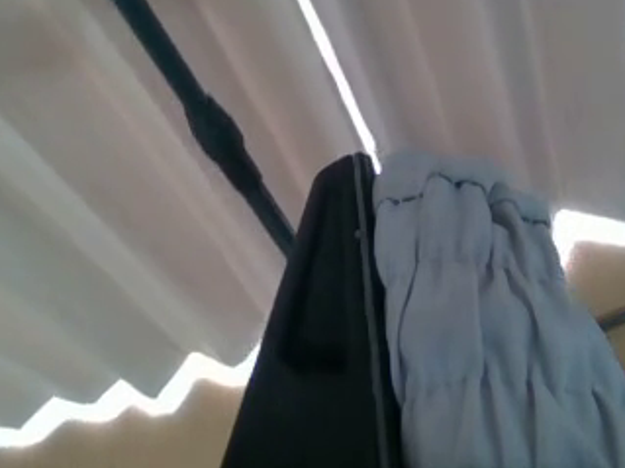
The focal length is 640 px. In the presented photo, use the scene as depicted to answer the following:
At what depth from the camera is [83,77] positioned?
0.78 metres

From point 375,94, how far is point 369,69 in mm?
43

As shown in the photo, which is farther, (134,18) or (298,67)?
(298,67)

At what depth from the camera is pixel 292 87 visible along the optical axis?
0.84 m

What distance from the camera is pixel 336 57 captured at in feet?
2.65

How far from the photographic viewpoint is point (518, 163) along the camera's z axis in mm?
991

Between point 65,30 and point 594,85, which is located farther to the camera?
point 594,85

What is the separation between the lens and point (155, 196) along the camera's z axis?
0.95m

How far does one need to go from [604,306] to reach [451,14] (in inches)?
24.44

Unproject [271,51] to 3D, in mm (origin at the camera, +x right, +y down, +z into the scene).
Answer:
(-51, -229, 793)

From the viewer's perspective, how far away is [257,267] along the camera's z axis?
1.09 m

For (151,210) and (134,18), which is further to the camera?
(151,210)

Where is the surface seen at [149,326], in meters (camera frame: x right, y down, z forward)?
(-0.300, 0.167, 1.201)

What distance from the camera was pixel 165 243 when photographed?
3.370ft

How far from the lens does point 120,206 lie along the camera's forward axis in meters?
0.94

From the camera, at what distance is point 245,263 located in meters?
1.08

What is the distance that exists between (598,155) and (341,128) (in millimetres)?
448

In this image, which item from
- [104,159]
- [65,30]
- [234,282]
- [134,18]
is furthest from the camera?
[234,282]

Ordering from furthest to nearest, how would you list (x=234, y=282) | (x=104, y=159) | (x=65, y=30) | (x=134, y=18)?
1. (x=234, y=282)
2. (x=104, y=159)
3. (x=65, y=30)
4. (x=134, y=18)

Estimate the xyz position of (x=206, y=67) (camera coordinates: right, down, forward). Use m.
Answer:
(-0.134, -0.212, 0.805)

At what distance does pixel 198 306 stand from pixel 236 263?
0.427ft

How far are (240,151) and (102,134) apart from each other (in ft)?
1.33

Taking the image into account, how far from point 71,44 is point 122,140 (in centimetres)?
15.6
